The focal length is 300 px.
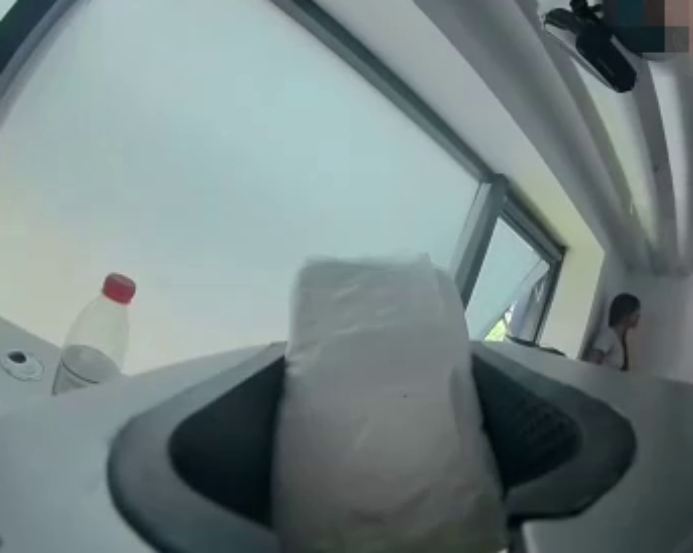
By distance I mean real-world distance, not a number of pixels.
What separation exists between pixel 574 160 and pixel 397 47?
101.0 centimetres

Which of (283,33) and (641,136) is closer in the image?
(283,33)

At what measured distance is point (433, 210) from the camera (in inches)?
46.78

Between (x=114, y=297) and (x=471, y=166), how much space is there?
1.288 metres

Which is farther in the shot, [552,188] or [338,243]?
[552,188]

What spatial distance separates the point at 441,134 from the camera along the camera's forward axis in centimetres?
103.8

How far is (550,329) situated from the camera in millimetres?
1772

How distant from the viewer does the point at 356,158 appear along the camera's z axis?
961mm

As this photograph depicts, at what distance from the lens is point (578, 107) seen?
2.833 ft

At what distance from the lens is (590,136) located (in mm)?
976

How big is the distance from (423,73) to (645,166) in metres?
1.155

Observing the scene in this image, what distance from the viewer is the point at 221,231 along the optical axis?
2.697 feet

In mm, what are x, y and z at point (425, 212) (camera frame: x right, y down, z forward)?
(314, -248, 1170)

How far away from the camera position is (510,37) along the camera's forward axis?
71.1cm

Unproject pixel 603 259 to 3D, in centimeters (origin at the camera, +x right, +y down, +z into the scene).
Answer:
(161.3, -2.6, 156.7)

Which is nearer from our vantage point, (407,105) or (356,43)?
(356,43)

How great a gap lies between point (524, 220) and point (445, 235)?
575mm

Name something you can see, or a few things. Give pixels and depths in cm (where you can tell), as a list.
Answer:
- white packet (384, 424): 10.1 cm
- small red-capped bottle (95, 336)
